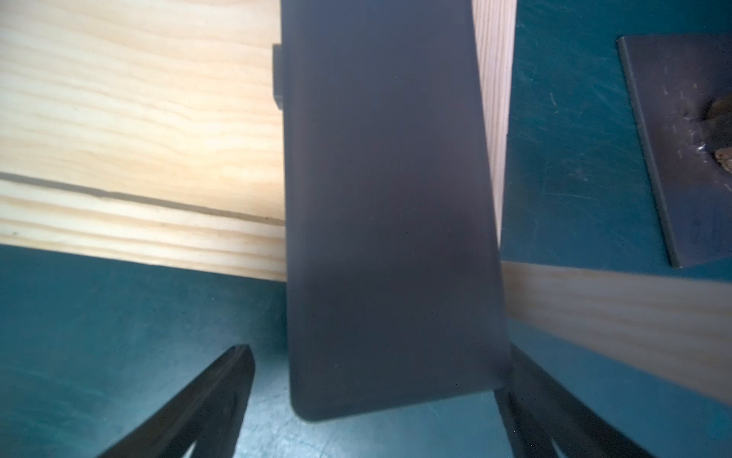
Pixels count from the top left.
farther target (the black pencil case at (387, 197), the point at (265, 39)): the point at (265, 39)
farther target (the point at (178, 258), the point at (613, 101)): the point at (613, 101)
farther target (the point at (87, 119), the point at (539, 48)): the point at (539, 48)
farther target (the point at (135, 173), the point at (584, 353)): the point at (584, 353)
